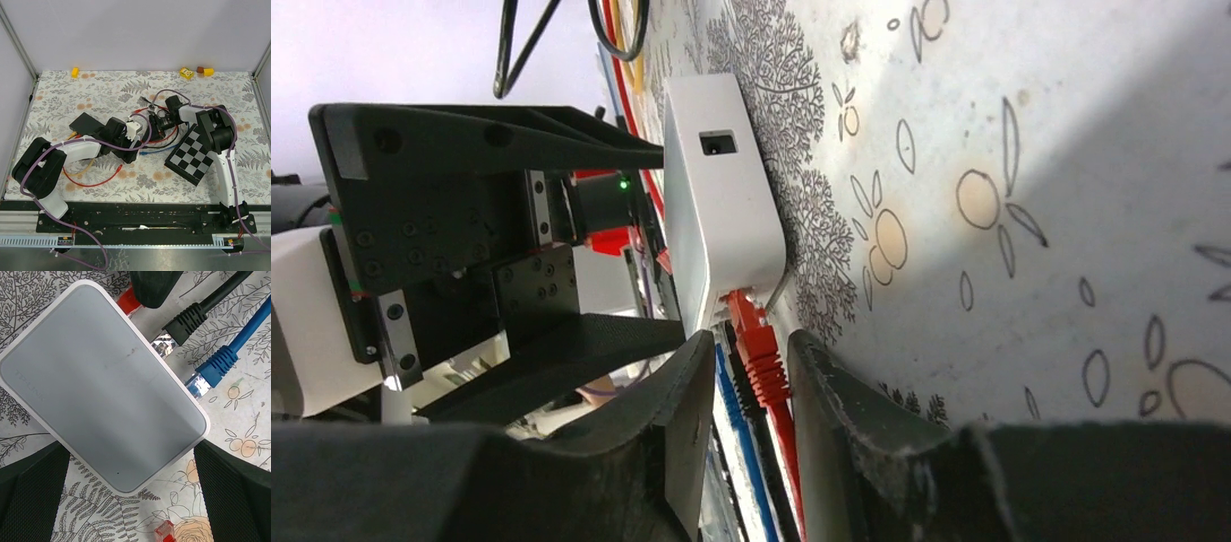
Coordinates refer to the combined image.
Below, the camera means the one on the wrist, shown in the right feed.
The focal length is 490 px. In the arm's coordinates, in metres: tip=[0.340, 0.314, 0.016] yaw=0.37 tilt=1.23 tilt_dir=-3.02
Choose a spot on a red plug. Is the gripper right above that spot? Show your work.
Red plug: at (763, 361)
Where the gripper would land: (794, 325)
Gap right in the image ~ 0.012 m (measured parallel to the ground, though from here the point appears left of the landing spot)
Gap up in the image ~ 0.001 m
Image right, in the arm's axes = (cos(yaw), sin(yaw)) = (cos(0.37), sin(0.37)) = (0.932, 0.362)
Image up, in the arm's axes = (-sin(yaw), cos(yaw)) = (-0.362, 0.932)
Move = gap right * image right + gap up * image up = 0.012 * (0.932, 0.362) + 0.001 * (-0.362, 0.932) = (0.011, 0.005) m
New position = tip + move = (0.340, 0.314) + (0.011, 0.005) = (0.351, 0.319) m
Length of the move = sqrt(0.011**2 + 0.005**2) = 0.012 m
Lined up (within 0.02 m)? 0.012 < 0.02, so yes
